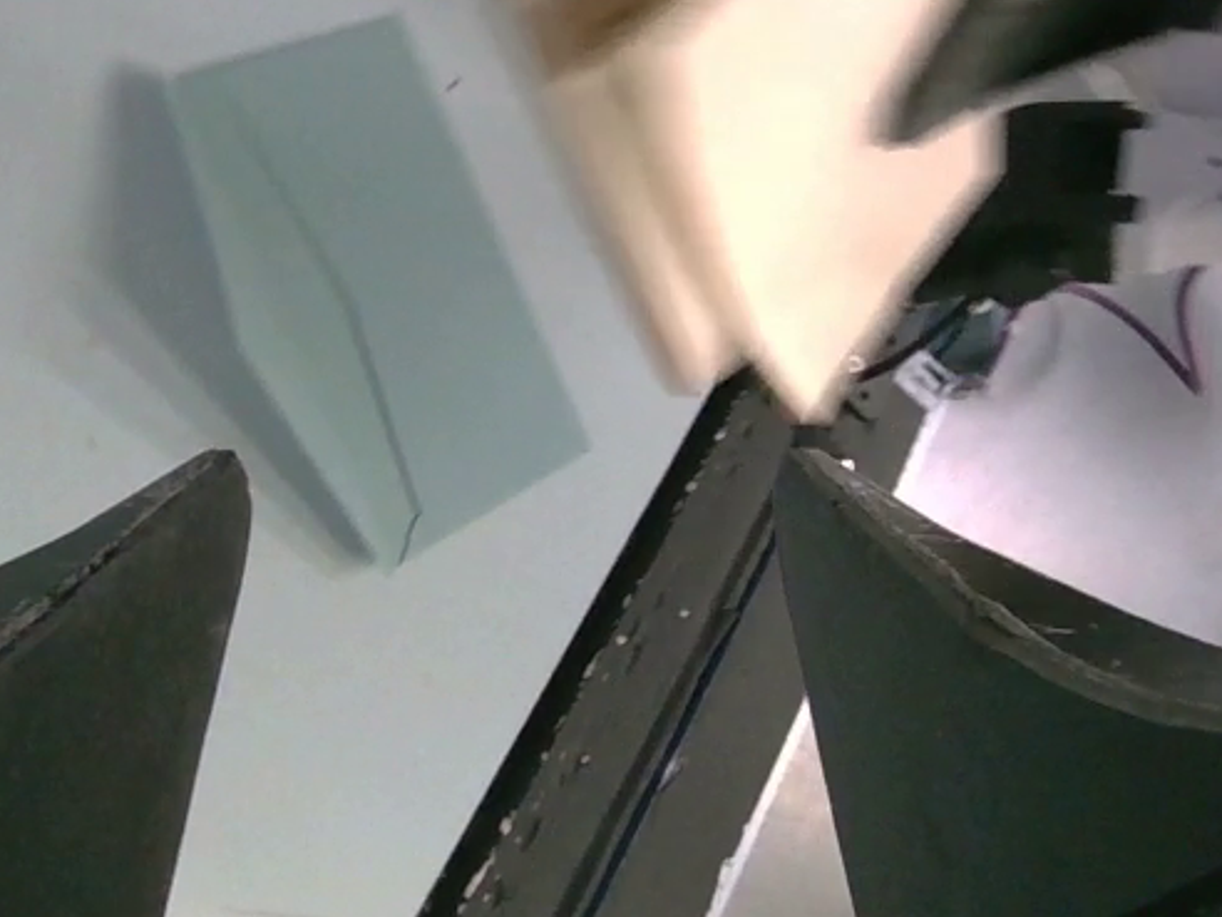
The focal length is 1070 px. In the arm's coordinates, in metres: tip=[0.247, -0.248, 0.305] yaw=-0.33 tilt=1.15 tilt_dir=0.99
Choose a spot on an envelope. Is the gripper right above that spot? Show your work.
Envelope: at (366, 316)
Where the gripper would land: (147, 540)
Offset right in the image ≈ 0.084 m
Offset up in the image ≈ 0.094 m
Image right, in the arm's axes = (cos(yaw), sin(yaw)) = (cos(-0.33), sin(-0.33)) = (0.946, -0.324)
Image up, in the arm's axes = (-sin(yaw), cos(yaw)) = (0.324, 0.946)
Move = offset right × image right + offset up × image up = 0.084 × (0.946, -0.324) + 0.094 × (0.324, 0.946) = (0.110, 0.062) m
Target = tip + move = (0.247, -0.248) + (0.110, 0.062) = (0.357, -0.186) m
Distance to move = √(0.110² + 0.062²) = 0.126 m
Lined up (within 0.02 m)? 0.126 ≥ 0.02, so no
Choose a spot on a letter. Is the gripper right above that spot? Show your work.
Letter: at (776, 118)
Where the gripper would land: (147, 540)
Offset right in the image ≈ 0.056 m
Offset up in the image ≈ 0.066 m
Image right, in the arm's axes = (cos(yaw), sin(yaw)) = (cos(-0.33), sin(-0.33)) = (0.946, -0.324)
Image up, in the arm's axes = (-sin(yaw), cos(yaw)) = (0.324, 0.946)
Move = offset right × image right + offset up × image up = 0.056 × (0.946, -0.324) + 0.066 × (0.324, 0.946) = (0.074, 0.044) m
Target = tip + move = (0.247, -0.248) + (0.074, 0.044) = (0.321, -0.204) m
Distance to move = √(0.074² + 0.044²) = 0.086 m
Lined up (within 0.02 m)? 0.086 ≥ 0.02, so no
